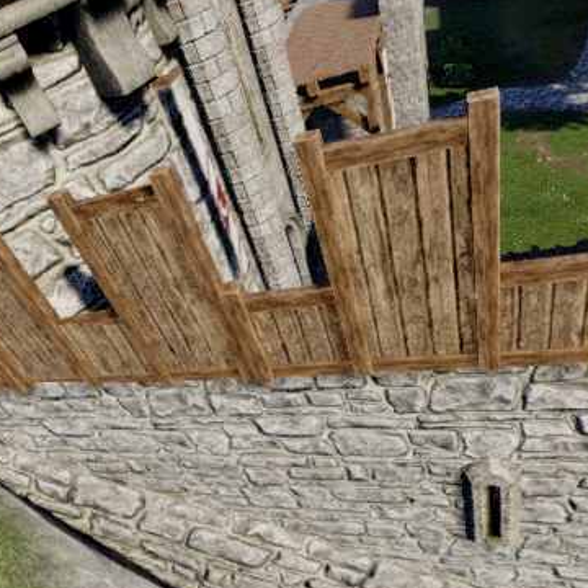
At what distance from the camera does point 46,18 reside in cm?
475

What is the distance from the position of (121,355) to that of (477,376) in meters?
3.37

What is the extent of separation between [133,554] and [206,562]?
1282 mm

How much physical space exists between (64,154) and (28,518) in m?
5.07

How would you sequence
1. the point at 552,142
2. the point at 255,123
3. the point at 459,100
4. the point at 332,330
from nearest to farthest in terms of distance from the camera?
the point at 332,330
the point at 255,123
the point at 552,142
the point at 459,100

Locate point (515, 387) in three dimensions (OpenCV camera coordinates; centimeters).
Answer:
(185, 83, 461)

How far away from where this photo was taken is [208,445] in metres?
6.03

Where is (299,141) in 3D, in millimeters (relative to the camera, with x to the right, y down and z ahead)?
(10, -938, 3439)

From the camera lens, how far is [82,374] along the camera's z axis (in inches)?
214

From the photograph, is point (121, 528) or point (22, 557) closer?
point (22, 557)

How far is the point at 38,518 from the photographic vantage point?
22.6 ft

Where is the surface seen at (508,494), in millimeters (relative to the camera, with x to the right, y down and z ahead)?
(2189, 2097, 5490)

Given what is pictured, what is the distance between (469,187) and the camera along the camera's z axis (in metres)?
3.53

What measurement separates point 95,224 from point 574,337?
3.80 meters

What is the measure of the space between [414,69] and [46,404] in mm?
15682

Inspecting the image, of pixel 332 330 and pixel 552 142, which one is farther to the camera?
pixel 552 142

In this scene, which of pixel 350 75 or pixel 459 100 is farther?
pixel 459 100

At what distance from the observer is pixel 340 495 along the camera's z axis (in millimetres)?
6260

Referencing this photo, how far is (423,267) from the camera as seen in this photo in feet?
13.0

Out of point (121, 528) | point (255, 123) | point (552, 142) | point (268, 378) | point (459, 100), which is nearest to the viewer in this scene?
point (268, 378)

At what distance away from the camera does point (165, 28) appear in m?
6.48

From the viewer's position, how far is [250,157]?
25.7ft

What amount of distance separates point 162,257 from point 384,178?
1.86 meters
